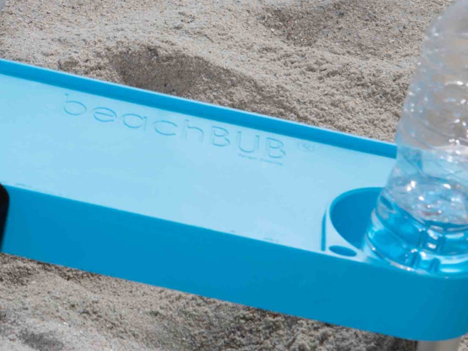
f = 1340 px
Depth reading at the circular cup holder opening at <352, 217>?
Depth: 66.3 cm.
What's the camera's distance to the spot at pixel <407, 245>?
About 60.9 cm.
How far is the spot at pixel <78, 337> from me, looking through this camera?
Depth: 69.2 cm.
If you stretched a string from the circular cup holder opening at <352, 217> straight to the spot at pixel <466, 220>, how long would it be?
Roughly 6.5 cm.
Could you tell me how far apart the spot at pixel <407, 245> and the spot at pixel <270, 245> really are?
6.4 cm or so.
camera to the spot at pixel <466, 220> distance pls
Somewhere near 61.6 cm.
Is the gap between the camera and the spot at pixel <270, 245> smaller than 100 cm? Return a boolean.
True
